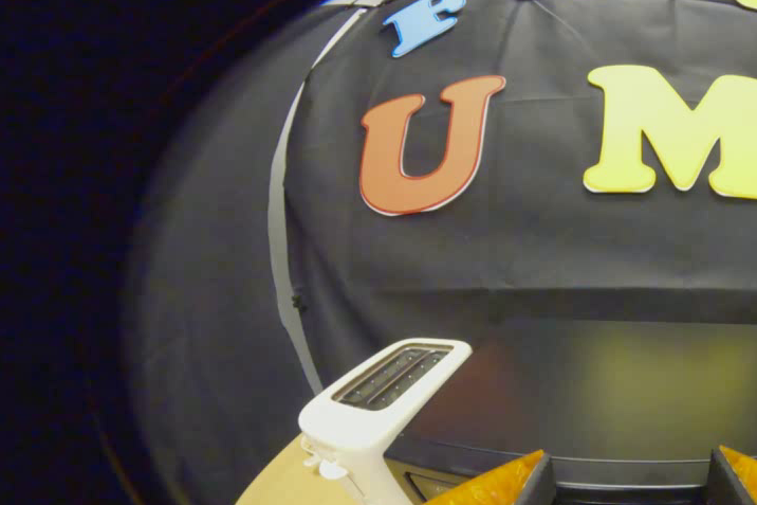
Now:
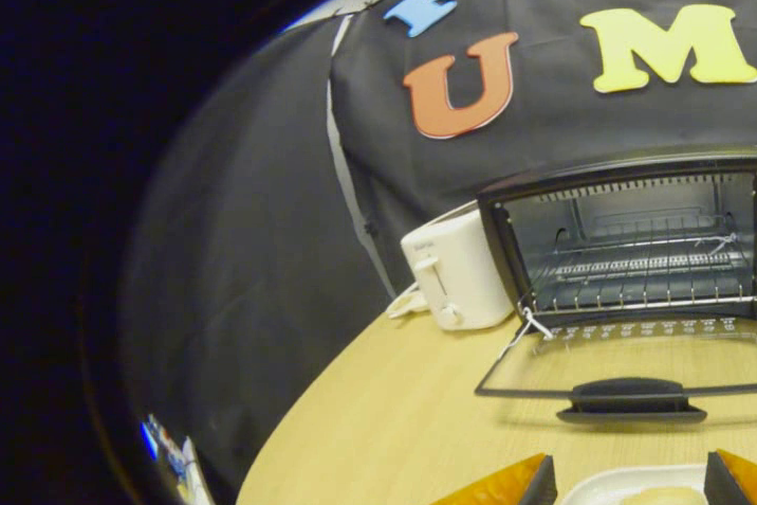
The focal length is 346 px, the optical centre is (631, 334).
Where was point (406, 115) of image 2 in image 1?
[353, 170]
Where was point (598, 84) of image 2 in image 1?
[590, 178]
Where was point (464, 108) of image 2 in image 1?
[417, 177]
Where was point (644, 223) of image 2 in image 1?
hidden
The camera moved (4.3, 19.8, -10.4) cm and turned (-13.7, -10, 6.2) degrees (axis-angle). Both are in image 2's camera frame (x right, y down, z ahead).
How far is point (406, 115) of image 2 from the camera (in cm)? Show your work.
Match in image 1: (353, 170)
Lens distortion: too large to triangulate
Estimated depth ≈ 52.9 cm
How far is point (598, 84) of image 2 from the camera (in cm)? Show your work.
Match in image 1: (590, 178)
Lens distortion: too large to triangulate
Estimated depth ≈ 51.4 cm
